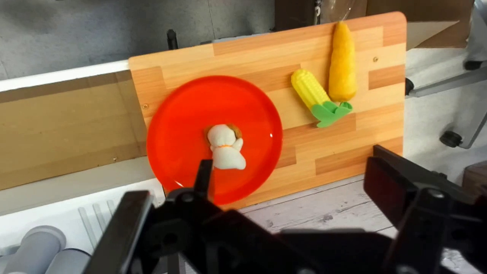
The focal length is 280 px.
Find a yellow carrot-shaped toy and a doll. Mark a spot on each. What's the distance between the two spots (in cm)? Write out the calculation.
Yellow carrot-shaped toy: at (342, 63), depth ≈ 37.2 cm
Doll: at (226, 150), depth ≈ 35.4 cm
Offset in the image plane ≈ 19.1 cm
Depth offset = 37.2 − 35.4 = 1.8 cm
Straight-line distance = √(offset in the image plane² + depth offset²) = √(19.1² + 1.8²) = 19.2 cm
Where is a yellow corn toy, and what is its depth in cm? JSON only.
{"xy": [310, 90], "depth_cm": 36.9}
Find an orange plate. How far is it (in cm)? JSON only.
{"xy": [182, 110], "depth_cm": 37.1}
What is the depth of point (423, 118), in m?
1.183
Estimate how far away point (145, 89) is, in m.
0.359
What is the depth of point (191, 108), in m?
0.372
